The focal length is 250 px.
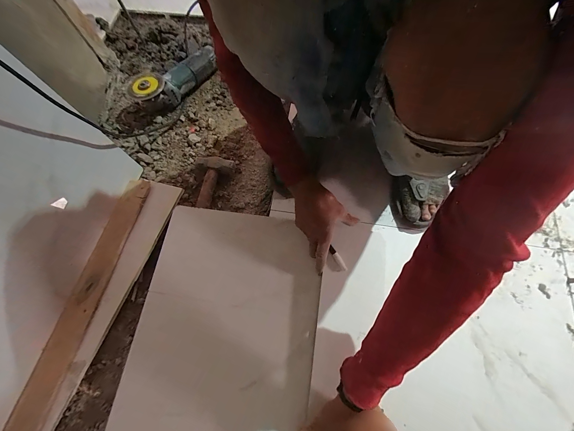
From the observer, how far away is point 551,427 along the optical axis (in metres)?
0.410

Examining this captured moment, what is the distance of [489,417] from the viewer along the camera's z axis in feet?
1.355

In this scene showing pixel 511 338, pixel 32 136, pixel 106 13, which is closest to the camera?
pixel 32 136

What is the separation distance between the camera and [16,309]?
1.433ft

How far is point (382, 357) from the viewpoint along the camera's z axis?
294 mm

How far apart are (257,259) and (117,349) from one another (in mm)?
322

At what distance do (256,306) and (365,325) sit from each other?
20.8 centimetres

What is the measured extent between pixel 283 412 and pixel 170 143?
2.118ft

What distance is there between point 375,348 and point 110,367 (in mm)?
497

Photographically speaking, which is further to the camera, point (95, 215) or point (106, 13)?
point (106, 13)

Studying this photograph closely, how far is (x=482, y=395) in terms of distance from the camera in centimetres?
42.7

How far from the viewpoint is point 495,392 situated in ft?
1.403

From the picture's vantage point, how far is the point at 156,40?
2.365 ft

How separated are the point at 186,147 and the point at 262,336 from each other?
1.628 feet

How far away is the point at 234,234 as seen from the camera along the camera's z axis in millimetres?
538

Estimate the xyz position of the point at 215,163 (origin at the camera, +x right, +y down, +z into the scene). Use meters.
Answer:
(-0.175, -0.128, 0.610)

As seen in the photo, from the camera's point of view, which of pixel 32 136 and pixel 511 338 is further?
pixel 511 338

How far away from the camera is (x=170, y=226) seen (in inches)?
20.59

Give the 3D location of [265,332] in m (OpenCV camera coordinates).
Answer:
(-0.040, 0.223, 0.475)

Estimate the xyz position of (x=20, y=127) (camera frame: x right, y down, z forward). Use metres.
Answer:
(-0.377, -0.124, 0.351)

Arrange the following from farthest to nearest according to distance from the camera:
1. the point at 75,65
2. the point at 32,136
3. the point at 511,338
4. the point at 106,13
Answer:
the point at 106,13, the point at 75,65, the point at 511,338, the point at 32,136
